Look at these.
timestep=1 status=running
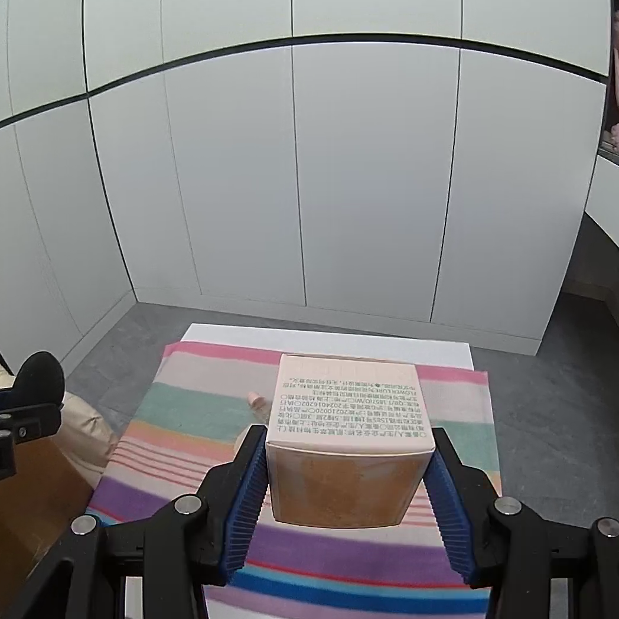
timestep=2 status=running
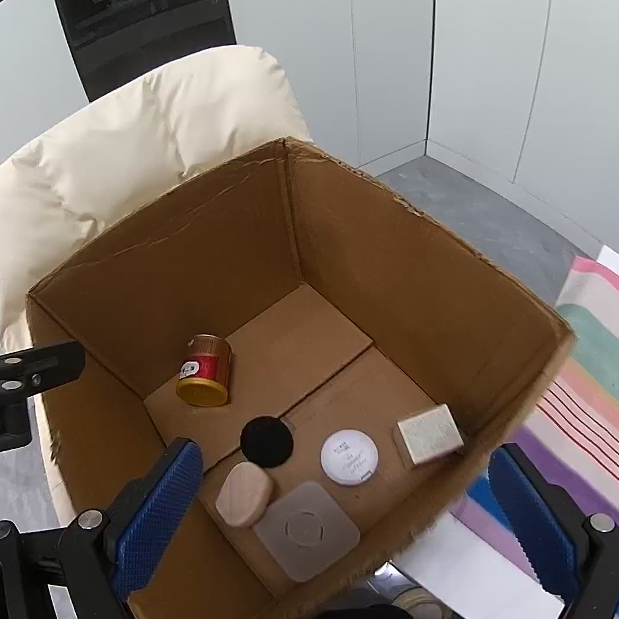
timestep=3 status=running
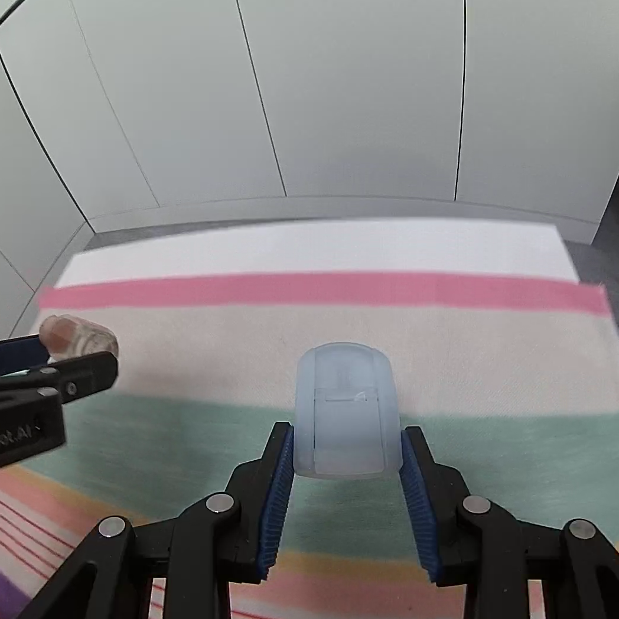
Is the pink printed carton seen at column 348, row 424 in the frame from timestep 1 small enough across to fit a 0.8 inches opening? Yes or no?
no

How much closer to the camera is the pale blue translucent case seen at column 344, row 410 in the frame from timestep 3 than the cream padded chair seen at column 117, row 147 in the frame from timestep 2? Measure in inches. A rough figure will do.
9 inches

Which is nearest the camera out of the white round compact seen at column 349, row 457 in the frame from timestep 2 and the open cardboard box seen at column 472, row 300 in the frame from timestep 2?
the open cardboard box

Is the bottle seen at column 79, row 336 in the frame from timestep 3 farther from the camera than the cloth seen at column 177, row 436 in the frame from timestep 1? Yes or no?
no

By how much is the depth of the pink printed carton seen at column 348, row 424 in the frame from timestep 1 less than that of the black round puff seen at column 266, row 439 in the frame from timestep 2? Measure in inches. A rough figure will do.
10 inches

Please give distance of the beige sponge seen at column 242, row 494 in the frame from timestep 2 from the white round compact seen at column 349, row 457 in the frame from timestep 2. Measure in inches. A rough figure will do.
4 inches

